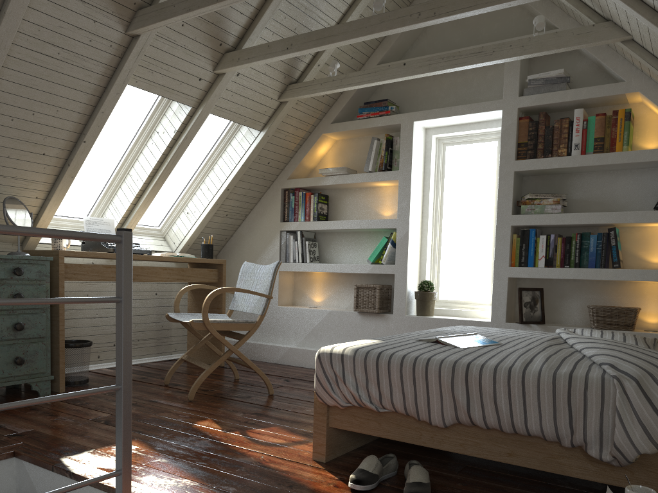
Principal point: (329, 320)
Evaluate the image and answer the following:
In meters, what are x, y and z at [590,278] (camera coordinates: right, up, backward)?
(1.52, 0.24, -3.28)

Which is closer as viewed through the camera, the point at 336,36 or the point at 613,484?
the point at 613,484

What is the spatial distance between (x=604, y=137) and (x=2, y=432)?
3.44 metres

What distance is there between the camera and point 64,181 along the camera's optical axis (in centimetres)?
326

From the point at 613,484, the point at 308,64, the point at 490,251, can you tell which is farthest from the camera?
the point at 490,251

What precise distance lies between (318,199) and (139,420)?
2332 millimetres

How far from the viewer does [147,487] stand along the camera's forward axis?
1.85 m

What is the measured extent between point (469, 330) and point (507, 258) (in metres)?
0.92

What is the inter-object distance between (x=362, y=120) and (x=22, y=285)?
8.15ft

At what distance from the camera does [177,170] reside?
13.6 ft

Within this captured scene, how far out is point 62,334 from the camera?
3184 mm

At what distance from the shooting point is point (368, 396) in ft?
6.46

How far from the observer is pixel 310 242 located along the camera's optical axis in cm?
442

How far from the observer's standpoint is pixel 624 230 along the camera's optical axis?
11.0 ft

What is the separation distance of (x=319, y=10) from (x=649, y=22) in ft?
6.34

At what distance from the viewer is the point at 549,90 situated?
3.37 metres

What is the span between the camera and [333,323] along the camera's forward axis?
4.27m

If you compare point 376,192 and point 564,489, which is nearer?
point 564,489

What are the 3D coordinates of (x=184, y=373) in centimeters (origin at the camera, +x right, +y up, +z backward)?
(-100, -38, -392)

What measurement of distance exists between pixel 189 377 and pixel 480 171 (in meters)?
2.47

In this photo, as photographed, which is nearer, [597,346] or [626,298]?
[597,346]

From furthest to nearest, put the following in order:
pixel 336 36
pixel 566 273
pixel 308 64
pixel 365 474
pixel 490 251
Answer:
pixel 490 251 > pixel 308 64 > pixel 566 273 > pixel 336 36 > pixel 365 474

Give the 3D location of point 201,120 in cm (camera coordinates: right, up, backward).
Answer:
(-79, 123, -349)
